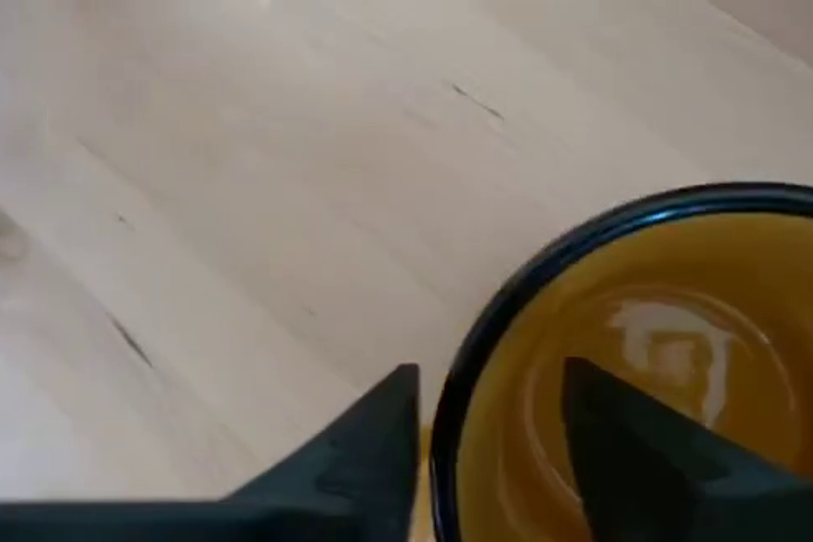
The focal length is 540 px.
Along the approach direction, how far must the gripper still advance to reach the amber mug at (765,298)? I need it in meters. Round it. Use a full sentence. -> For the fingertips to be even with the amber mug at (765,298), the arm must advance 0.03 meters.
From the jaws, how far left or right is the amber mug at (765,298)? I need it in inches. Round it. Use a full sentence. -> The arm's lateral step to align the jaws with the amber mug at (765,298) is 3 inches to the right.
